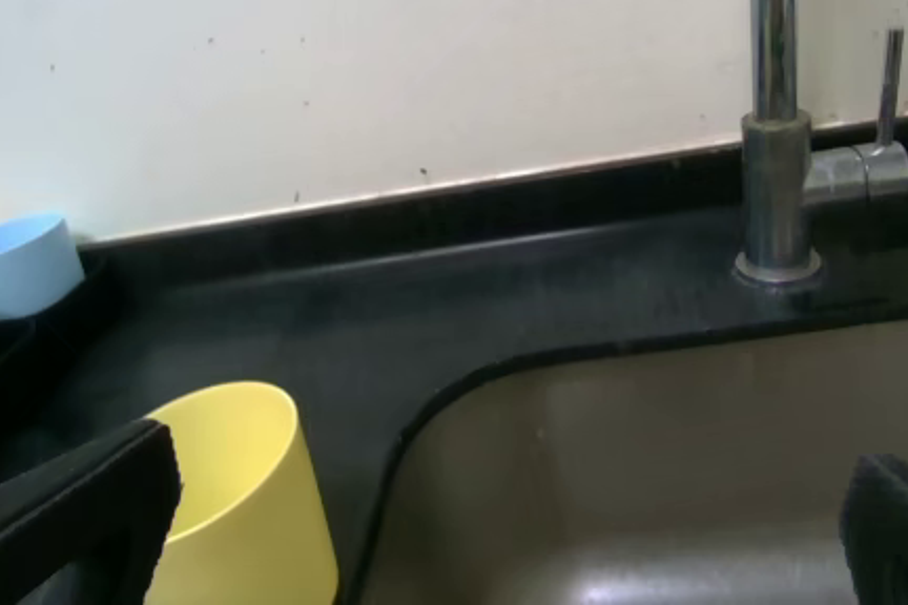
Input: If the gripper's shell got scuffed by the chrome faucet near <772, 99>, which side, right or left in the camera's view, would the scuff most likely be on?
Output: right
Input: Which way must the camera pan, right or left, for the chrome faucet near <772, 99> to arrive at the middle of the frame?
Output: right
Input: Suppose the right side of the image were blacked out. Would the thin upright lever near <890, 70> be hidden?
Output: yes
